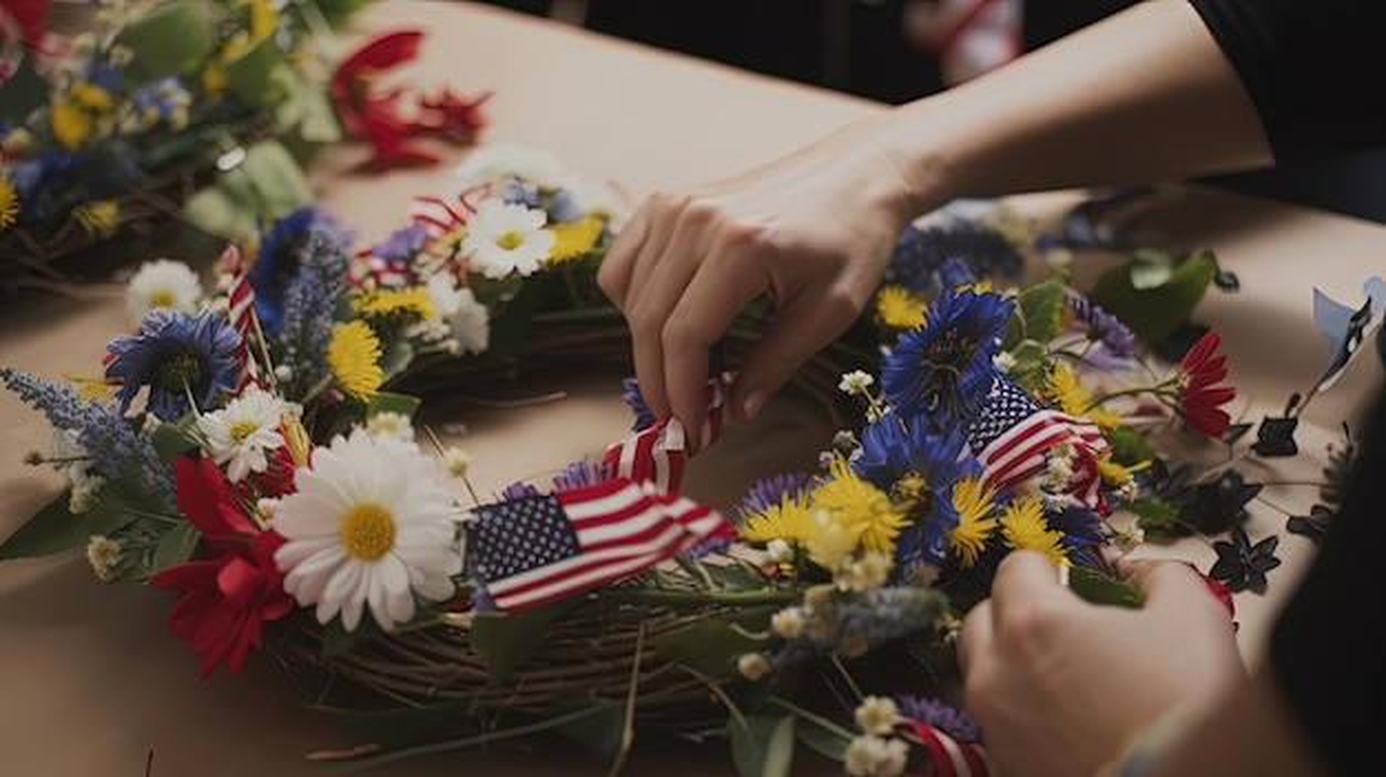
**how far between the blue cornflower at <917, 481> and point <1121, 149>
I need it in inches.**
12.1 in

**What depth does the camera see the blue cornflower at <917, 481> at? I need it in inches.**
33.5 in

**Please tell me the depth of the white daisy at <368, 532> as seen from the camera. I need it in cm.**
83.8 cm

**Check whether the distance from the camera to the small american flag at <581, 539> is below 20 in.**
no

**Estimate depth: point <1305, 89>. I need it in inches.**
43.0 in

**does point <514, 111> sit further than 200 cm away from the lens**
no

